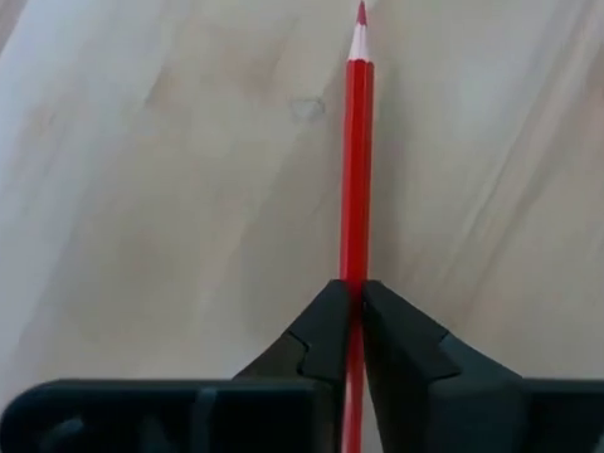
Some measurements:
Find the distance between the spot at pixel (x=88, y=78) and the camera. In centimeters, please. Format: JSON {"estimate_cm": 12.1}
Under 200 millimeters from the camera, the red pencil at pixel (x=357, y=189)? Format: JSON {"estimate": true}
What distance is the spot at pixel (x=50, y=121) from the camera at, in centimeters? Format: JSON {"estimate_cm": 12.2}
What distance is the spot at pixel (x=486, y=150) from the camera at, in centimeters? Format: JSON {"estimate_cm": 11.4}
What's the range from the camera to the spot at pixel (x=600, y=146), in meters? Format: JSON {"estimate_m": 0.112}
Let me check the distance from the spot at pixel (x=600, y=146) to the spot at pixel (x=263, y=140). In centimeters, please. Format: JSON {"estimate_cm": 9.7}
